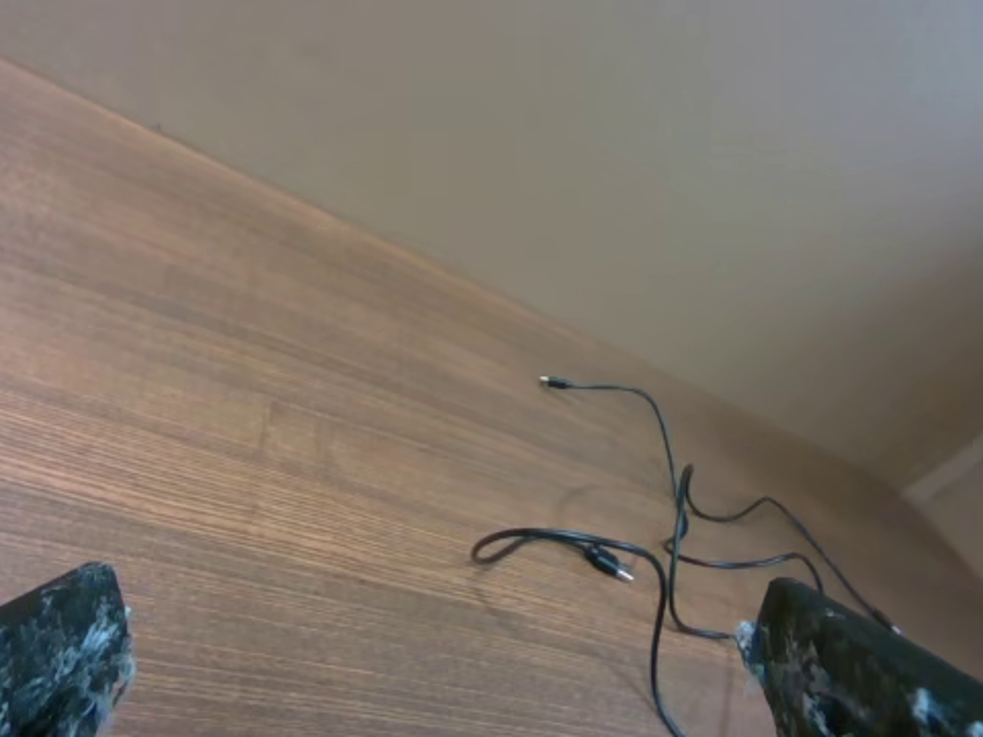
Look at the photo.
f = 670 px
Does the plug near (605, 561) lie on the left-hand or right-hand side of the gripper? It's right for the plug near (605, 561).
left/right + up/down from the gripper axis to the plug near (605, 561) You'd move 9.9 centimetres right and 22.1 centimetres down.
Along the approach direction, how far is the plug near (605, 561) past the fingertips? Something like 25.2 centimetres.
